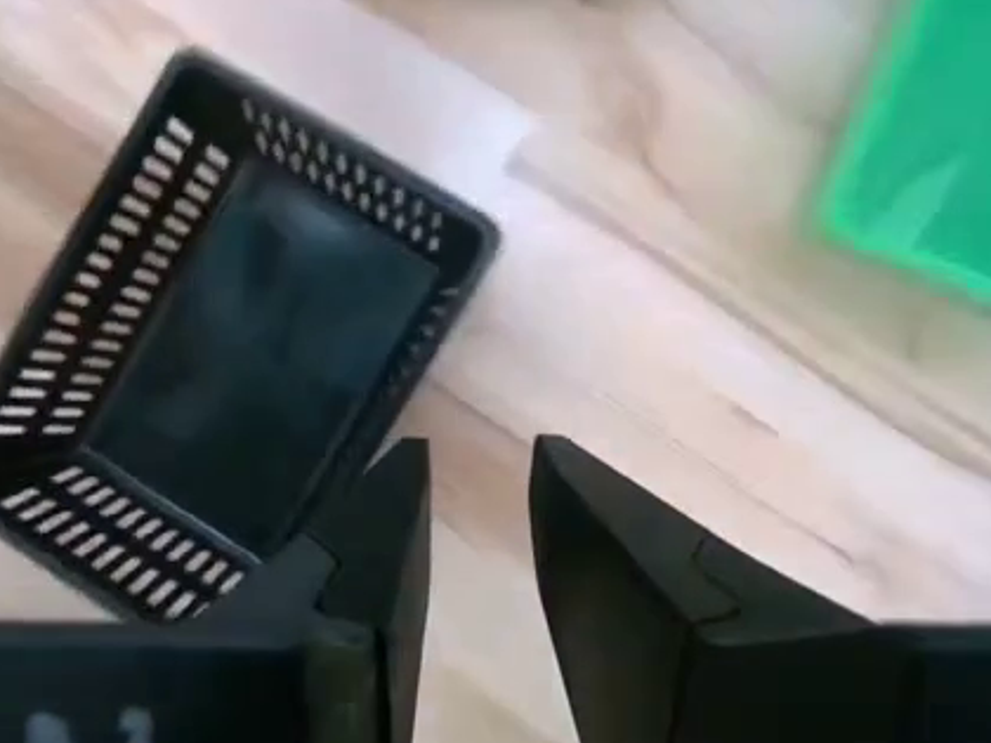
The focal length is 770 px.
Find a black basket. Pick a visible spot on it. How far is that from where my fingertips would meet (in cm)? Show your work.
Where the fingertips would meet: pixel (484, 472), depth ≈ 10.9 cm
Black basket: pixel (263, 277), depth ≈ 27.8 cm
Forward = object depth - fingertip depth = 27.8 - 10.9 = 16.9 cm
Right of the fingertips ≈ -6.3 cm
Down from the fingertips ≈ -4.2 cm
Straight-line distance = √(forward² + right² + down²) = √(16.9² + (-6.3)² + (-4.2)²) = 18.5 cm
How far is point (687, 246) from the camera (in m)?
0.27
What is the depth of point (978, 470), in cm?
25.3
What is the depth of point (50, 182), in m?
0.29
